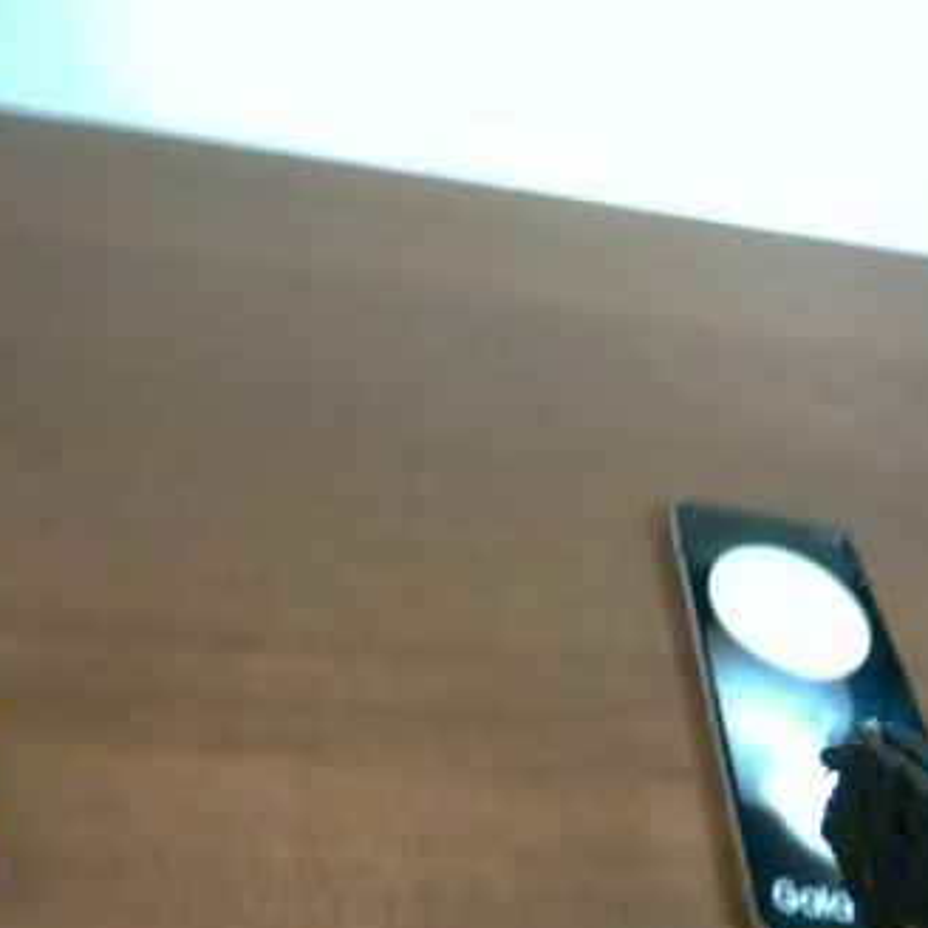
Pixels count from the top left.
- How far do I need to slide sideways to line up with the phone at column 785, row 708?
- right 4.4 in
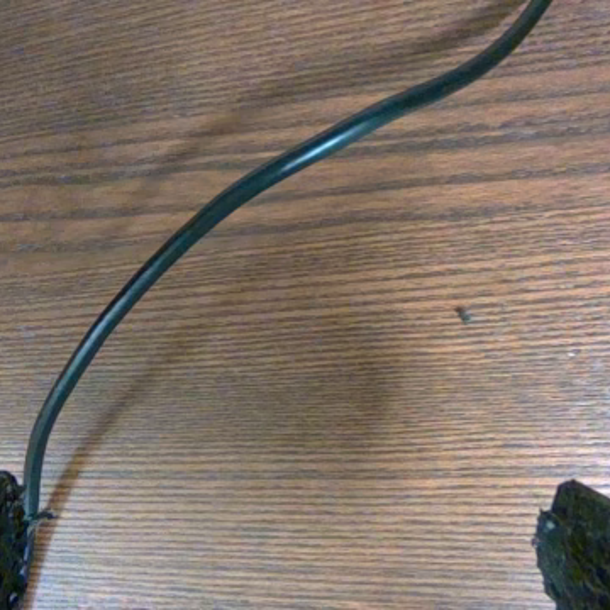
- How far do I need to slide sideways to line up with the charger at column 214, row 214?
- left 0.8 in
